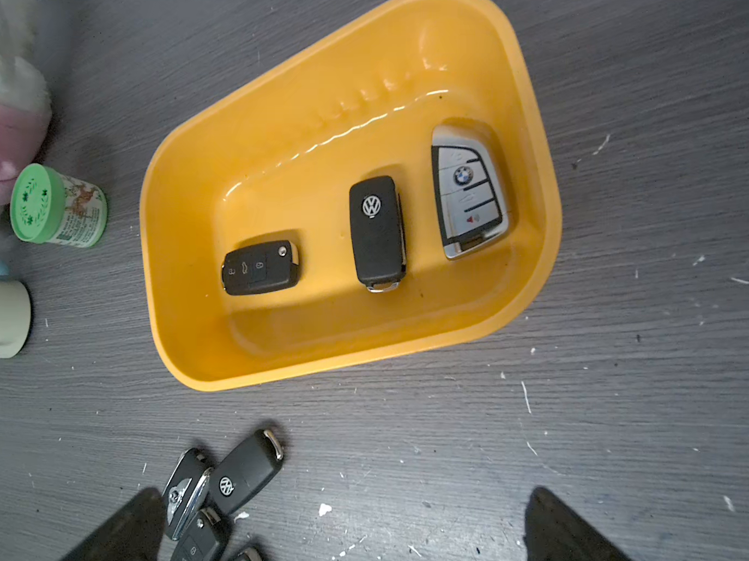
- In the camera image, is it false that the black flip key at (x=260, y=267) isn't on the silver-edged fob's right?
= no
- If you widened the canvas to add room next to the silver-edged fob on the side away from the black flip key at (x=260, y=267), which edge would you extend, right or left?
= right
